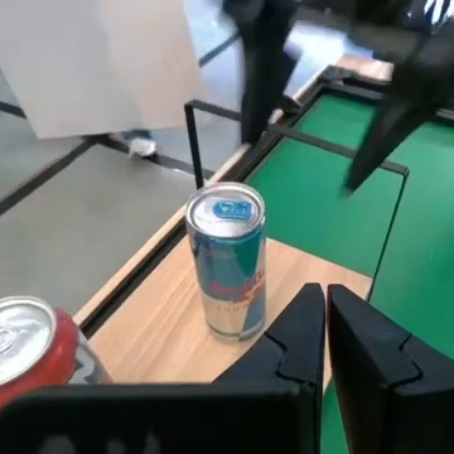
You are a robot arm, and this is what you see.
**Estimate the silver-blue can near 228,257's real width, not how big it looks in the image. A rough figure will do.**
5 centimetres

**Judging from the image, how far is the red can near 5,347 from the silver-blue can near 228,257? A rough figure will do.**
13 centimetres

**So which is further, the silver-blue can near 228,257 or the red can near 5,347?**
the silver-blue can

